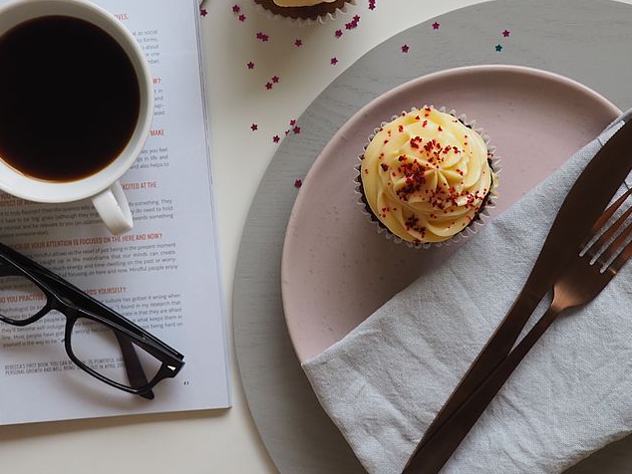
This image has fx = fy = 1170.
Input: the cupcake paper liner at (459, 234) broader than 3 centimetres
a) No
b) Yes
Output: b
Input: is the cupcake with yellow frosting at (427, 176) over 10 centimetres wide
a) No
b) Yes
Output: a
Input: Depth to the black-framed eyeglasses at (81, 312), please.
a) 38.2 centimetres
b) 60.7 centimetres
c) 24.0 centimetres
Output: b
